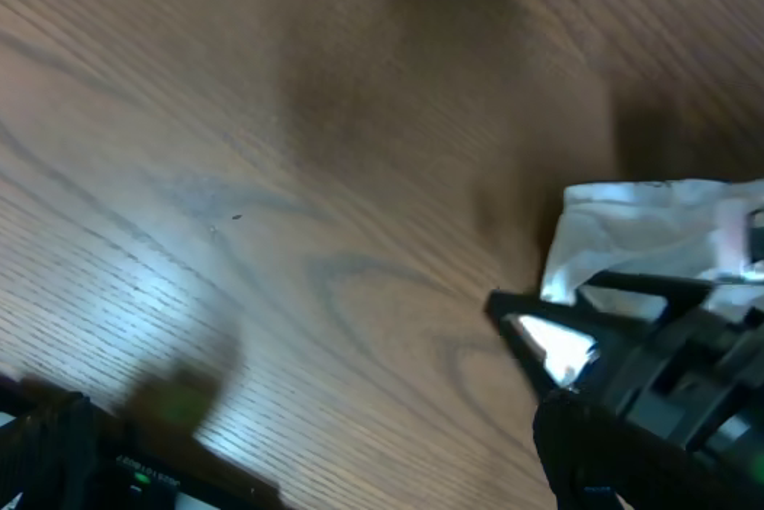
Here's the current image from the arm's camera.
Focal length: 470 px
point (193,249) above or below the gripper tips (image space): above
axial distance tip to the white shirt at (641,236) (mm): 208
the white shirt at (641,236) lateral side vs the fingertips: right
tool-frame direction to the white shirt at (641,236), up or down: down
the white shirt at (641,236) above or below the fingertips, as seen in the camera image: above
